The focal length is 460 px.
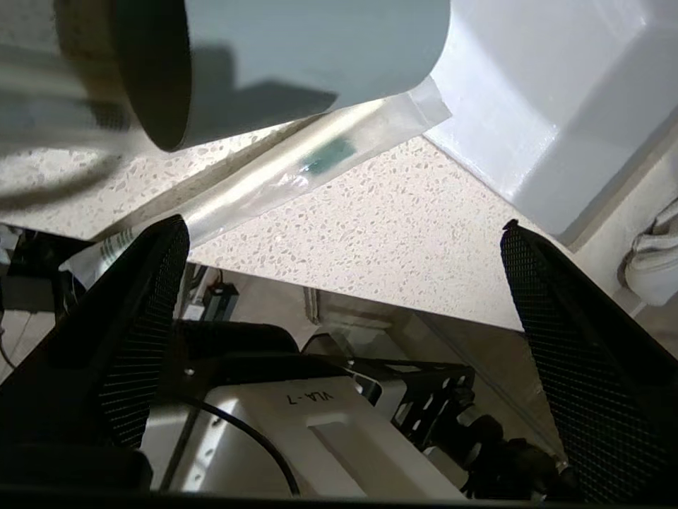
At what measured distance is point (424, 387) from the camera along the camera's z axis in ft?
2.112

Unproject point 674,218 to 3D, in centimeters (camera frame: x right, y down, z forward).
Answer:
(48.7, -5.2, 69.9)

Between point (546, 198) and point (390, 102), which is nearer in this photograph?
point (390, 102)

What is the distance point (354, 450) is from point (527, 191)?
43.3 centimetres

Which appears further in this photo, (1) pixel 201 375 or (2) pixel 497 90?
(2) pixel 497 90

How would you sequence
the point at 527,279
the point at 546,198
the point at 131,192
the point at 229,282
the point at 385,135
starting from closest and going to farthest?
the point at 527,279 < the point at 131,192 < the point at 385,135 < the point at 546,198 < the point at 229,282

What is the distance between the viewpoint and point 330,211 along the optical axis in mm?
296

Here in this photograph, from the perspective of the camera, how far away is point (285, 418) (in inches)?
15.77

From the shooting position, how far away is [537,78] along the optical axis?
1.864ft

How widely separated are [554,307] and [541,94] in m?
0.566

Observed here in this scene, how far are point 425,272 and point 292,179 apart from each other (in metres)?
0.210

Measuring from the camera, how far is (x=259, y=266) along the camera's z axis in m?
0.289

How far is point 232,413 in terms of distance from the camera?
0.391 meters

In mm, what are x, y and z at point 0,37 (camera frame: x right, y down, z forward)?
(-114, -73, 147)

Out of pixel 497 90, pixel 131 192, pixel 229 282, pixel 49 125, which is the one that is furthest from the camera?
pixel 229 282

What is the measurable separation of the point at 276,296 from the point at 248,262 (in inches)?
56.74

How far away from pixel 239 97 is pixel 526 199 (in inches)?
23.26

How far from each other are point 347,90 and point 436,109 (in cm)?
10.1

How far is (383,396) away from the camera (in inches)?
21.82

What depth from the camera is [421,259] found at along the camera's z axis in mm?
395

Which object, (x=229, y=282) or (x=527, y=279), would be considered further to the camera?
(x=229, y=282)

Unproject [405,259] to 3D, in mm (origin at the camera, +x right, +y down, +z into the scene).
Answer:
(53, 5, 381)

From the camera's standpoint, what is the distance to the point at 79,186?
0.631ft
